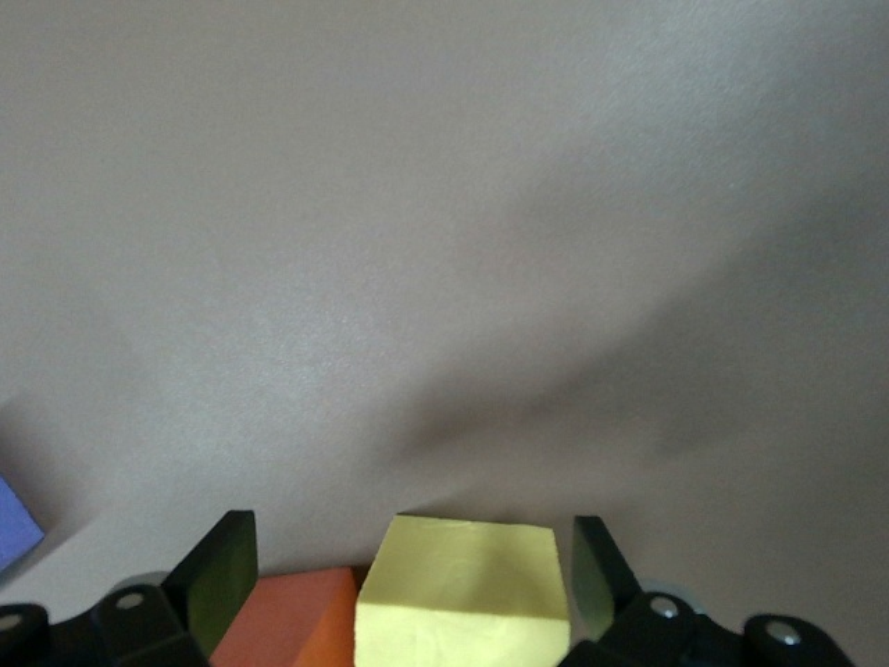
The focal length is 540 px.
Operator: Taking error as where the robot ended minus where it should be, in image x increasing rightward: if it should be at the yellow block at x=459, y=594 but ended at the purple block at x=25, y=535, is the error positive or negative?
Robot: negative
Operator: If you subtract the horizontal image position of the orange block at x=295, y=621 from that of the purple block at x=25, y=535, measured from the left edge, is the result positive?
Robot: no
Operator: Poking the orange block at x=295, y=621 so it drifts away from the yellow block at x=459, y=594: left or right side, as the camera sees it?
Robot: right
